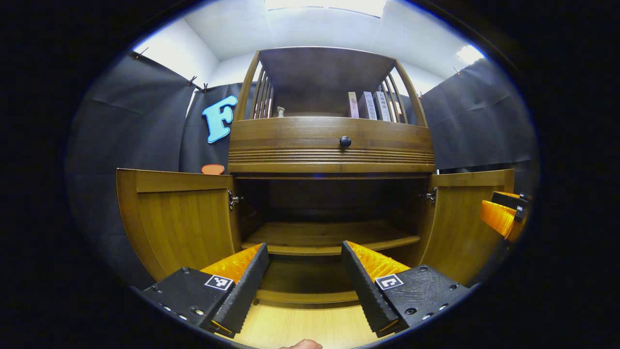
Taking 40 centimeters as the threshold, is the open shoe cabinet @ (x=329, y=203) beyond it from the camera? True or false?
true

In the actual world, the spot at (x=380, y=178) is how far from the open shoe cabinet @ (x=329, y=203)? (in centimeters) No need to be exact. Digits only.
37

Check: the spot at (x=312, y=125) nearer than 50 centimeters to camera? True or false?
true

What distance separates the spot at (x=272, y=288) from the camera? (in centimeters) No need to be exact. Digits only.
32

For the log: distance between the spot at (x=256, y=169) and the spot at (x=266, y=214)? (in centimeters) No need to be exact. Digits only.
38

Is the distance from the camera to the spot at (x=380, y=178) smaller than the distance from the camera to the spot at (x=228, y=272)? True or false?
false

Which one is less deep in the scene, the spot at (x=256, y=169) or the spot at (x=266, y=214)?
spot at (x=256, y=169)

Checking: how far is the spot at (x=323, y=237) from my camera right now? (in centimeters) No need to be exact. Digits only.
43

